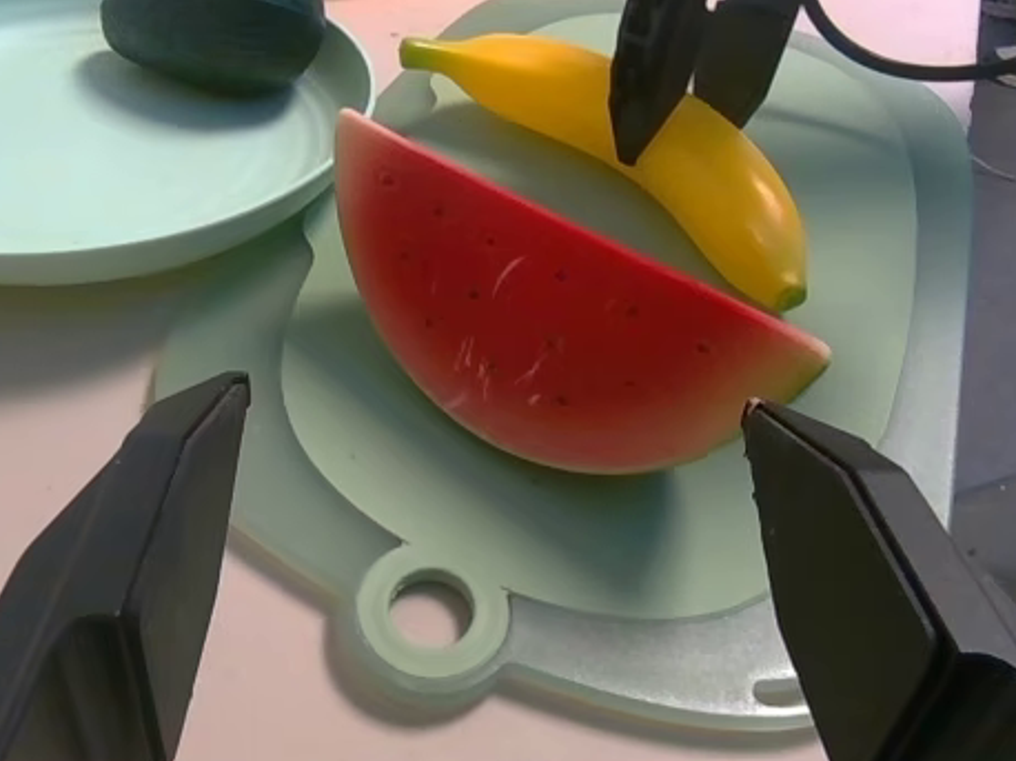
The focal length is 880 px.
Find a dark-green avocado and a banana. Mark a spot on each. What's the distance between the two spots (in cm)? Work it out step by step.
Dark-green avocado: at (225, 12), depth ≈ 29.4 cm
Banana: at (549, 85), depth ≈ 29.7 cm
Gap across the image ≈ 11.2 cm
Depth gap = 29.7 − 29.4 = 0.3 cm
Total distance = √(gap across the image² + depth gap²) = √(11.2² + 0.3²) = 11.2 cm
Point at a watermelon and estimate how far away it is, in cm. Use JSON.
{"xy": [573, 351], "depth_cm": 18.3}
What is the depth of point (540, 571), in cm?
19.0
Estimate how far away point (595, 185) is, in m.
0.293
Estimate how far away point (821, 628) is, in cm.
10.0
